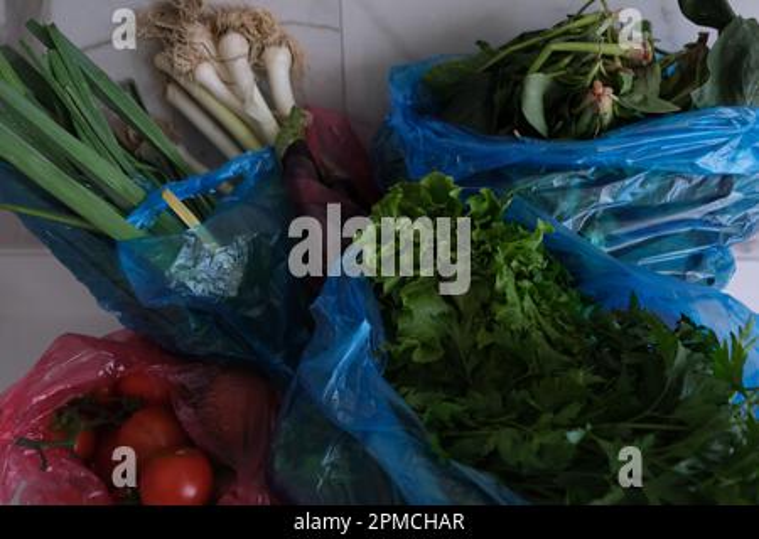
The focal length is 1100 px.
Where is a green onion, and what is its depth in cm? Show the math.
Pixel: (112, 95)
Edge pixels: (31, 21), (191, 172)
Size in the image = √((191 - 31)² + (172 - 21)²) = 220 px
Physical size ≈ 20.9 cm
Depth = focal length × physical size / size in the image = 1100 × 20.9 / 220 = 104.5 cm
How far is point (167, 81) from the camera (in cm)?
114.6
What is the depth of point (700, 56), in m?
1.025
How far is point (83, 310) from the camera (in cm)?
125.0
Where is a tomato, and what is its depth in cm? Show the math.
Pixel: (177, 479)
Edge pixels: (140, 485), (213, 472)
Size in the image = √((213 - 140)² + (485 - 472)²) = 74 px
Physical size ≈ 6.4 cm
Depth = focal length × physical size / size in the image = 1100 × 6.4 / 74 = 95.1 cm
